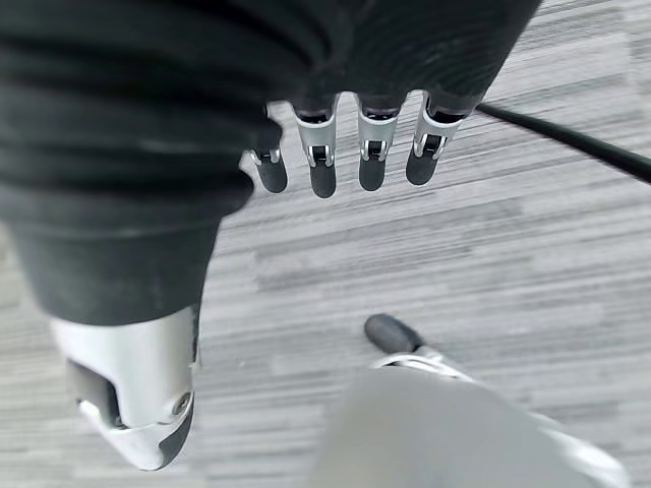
1. What's nearer the camera in this picture, the spot at pixel (x=644, y=288) or the spot at pixel (x=484, y=32)?
the spot at pixel (x=484, y=32)
2. What's nearer the camera in this picture, the spot at pixel (x=529, y=60) or the spot at pixel (x=512, y=16)?
the spot at pixel (x=512, y=16)
3. Work out how far the spot at pixel (x=344, y=48) is from the camera's viewpoint. (in centimeters)
5.8 cm
4. What's the depth of the spot at pixel (x=216, y=159) in this frame (centimeters)?
6.0 cm
5. Tell me the distance from the camera to the spot at pixel (x=414, y=72). (in centimeters)
7.3 cm
6. Determine the distance from the spot at pixel (x=484, y=32) to the spot at pixel (x=414, y=72). (in centimeters)
1.5 cm
